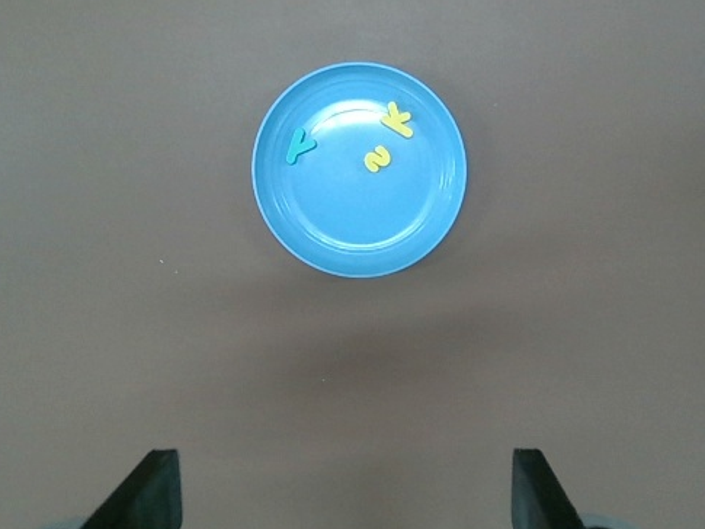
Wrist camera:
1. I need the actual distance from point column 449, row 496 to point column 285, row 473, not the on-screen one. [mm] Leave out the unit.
180
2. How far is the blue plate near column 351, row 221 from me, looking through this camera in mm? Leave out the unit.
547
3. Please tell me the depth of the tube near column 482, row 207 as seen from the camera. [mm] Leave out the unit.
Tube not visible
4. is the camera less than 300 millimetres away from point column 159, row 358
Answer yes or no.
No
